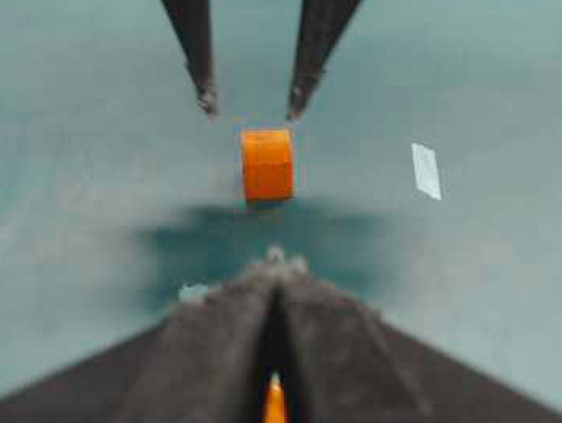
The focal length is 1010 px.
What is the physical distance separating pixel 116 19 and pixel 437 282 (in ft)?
0.875

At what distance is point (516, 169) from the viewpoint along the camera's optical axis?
0.519 m

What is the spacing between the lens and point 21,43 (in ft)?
1.921

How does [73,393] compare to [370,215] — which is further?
[370,215]

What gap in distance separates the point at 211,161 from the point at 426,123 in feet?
0.388

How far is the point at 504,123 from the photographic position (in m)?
0.546

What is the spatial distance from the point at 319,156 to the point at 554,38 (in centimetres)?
18.2

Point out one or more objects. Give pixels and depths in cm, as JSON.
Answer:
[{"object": "block", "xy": [267, 166], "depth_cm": 47.6}]

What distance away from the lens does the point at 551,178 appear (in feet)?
1.688

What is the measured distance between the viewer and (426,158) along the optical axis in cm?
52.1

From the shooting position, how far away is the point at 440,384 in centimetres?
7.8

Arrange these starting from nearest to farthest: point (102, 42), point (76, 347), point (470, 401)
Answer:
point (470, 401), point (76, 347), point (102, 42)

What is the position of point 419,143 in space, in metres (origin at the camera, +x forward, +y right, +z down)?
(0.530, 0.072, -0.035)

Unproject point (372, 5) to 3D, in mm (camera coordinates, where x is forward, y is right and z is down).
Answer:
(623, 56, -125)

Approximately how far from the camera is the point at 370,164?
517mm

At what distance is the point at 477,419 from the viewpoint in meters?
0.072

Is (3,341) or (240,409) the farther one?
(3,341)

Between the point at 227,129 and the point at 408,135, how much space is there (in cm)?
9.5
